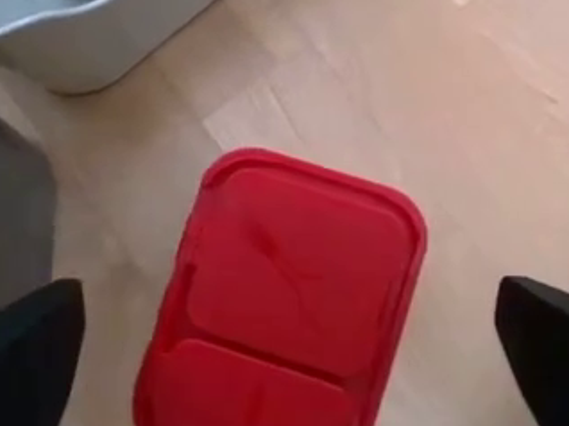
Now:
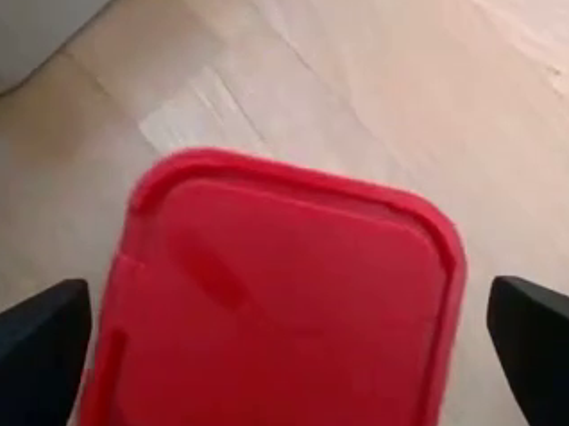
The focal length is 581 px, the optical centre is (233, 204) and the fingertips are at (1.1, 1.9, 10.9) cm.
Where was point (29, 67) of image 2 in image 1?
[121, 71]
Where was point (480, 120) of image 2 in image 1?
[483, 136]
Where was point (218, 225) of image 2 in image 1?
[257, 201]
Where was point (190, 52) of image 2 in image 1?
[248, 65]
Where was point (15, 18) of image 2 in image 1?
[119, 38]
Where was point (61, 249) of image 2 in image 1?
[132, 212]
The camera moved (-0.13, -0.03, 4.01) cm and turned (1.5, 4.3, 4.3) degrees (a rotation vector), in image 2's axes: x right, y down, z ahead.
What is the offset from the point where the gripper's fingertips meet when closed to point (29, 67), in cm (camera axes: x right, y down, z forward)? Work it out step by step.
Same point in image 1: (121, 71)
Lens distortion: small
Without the rotation = (121, 71) rotated by (-1.5, -4.3, -4.3) degrees = (67, 95)
Disparity in x = 67 - 29 = 38 px
Pixels from centre = 67 - 233 = -166 px
Depth = (focal length * move right - pixels from centre * move ahead) / disparity = (581 * (-0.13) - (-166) * 4.01) / 38 = (-75.53 - (-665.66)) / 38 = 590.13 / 38 = 15.5 cm
Right of the camera = (x - centre x) * depth / focal length = (29 - 233) * 15.5 / 581 = -5.4 cm
Down from the camera = (y - centre y) * depth / focal length = (67 - 204) * 15.5 / 581 = -3.7 cm
Offset = (right, down, depth) - fingertips = (-5.4, -3.7, 15.5) - (1.1, 1.9, 10.9) = (-6.5, -5.6, 4.6) cm
Would the fingertips close on that exact spot? no
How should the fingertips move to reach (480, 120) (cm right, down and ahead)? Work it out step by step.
Same point in image 1: (483, 136)
Lens distortion: small
Without the rotation = (483, 136) rotated by (-1.5, -4.3, -4.3) degrees = (427, 137)
Disparity in x = 427 - 480 = -53 px
Pixels from centre = 427 - 233 = 194 px
Depth = (focal length * move right - pixels from centre * move ahead) / disparity = (581 * (-0.13) - 194 * 4.01) / (-53) = (-75.53 - 777.94) / (-53) = -853.47 / (-53) = 16.1 cm
Right of the camera = (x - centre x) * depth / focal length = (480 - 233) * 16.1 / 581 = 6.8 cm
Down from the camera = (y - centre y) * depth / focal length = (120 - 204) * 16.1 / 581 = -2.3 cm
Offset = (right, down, depth) - fingertips = (6.8, -2.3, 16.1) - (1.1, 1.9, 10.9) = (5.7, -4.2, 5.2) cm
Would the fingertips close on that exact spot? no
